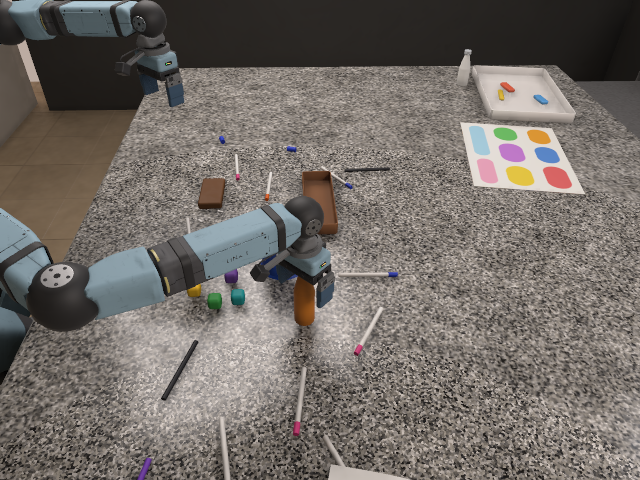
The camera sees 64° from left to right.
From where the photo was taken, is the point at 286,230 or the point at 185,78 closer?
the point at 286,230

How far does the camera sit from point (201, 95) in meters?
1.999

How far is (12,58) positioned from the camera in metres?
3.304

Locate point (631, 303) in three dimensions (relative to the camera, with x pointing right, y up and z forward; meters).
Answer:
(0.704, -0.144, 1.160)

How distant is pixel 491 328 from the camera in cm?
109.6

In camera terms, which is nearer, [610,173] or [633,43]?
[610,173]

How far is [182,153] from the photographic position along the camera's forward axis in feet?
5.415

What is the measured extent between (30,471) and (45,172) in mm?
2472

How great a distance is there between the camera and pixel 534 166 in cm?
161.4

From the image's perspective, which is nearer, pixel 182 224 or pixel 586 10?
pixel 182 224

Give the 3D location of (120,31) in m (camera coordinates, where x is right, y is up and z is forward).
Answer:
(-0.443, 0.463, 1.140)

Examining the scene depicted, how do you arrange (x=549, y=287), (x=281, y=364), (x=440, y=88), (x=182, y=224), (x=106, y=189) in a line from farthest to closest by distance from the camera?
(x=440, y=88) > (x=106, y=189) > (x=182, y=224) > (x=549, y=287) > (x=281, y=364)

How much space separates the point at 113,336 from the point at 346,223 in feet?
2.090

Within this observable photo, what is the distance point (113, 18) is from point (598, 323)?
1.249 meters

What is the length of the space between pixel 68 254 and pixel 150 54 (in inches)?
20.58

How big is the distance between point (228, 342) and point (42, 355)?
1.205ft

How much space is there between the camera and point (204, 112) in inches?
74.15

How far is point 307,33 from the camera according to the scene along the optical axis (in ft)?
10.876

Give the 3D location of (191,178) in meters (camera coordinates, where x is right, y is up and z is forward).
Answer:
(-0.385, 0.184, 1.536)

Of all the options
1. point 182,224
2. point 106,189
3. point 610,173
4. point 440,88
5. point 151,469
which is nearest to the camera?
point 151,469

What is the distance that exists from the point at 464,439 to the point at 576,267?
23.09 inches

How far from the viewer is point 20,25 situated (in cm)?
121.5

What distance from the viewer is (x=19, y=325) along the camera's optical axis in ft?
4.212
